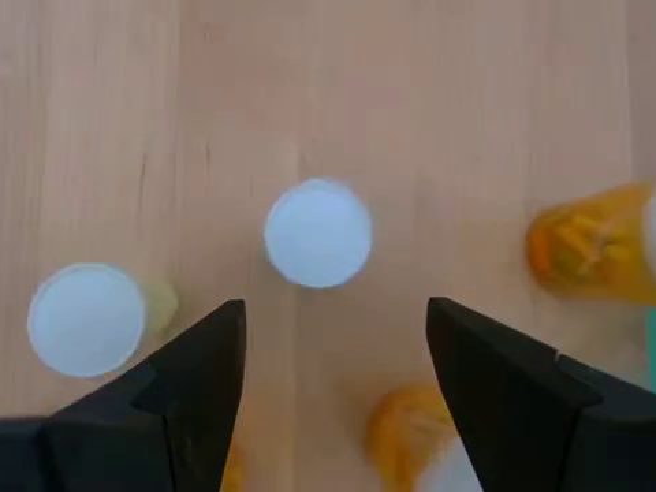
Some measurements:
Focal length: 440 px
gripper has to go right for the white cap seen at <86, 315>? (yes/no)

no

